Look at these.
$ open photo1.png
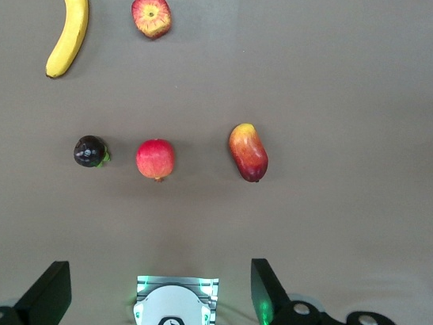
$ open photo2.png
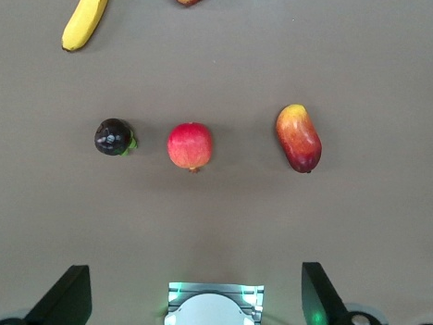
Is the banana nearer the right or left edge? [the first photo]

left

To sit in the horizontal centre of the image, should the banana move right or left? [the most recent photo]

right

